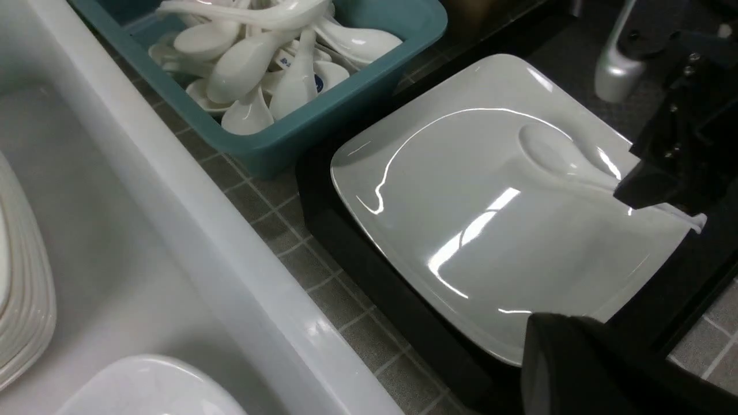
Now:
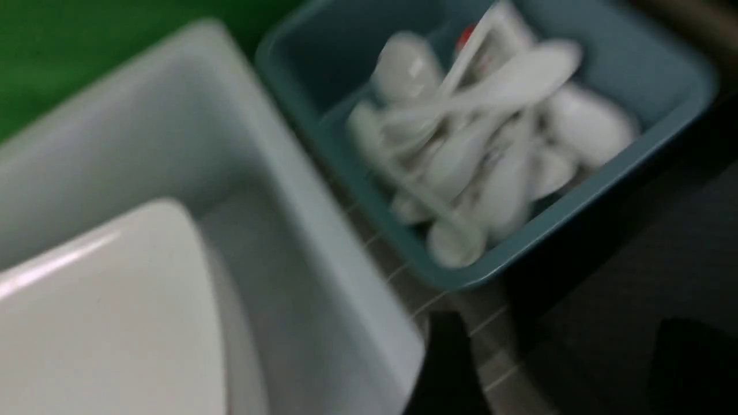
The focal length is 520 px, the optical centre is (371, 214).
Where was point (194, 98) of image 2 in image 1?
out of view
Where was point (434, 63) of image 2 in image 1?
out of view
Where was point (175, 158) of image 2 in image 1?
out of view
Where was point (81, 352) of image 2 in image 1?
out of view
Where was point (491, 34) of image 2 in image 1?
out of view
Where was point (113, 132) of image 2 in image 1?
out of view
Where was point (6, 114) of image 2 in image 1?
out of view
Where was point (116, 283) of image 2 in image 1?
out of view
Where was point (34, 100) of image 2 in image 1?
out of view
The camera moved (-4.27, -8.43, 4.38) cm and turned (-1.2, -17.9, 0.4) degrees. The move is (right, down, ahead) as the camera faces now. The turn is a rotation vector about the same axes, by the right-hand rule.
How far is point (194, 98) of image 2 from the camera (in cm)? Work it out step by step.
Same point in image 1: out of view, so can't triangulate
Depth ≈ 43.1 cm
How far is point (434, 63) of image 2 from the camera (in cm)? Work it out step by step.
Same point in image 1: out of view, so can't triangulate
Depth ≈ 44.0 cm
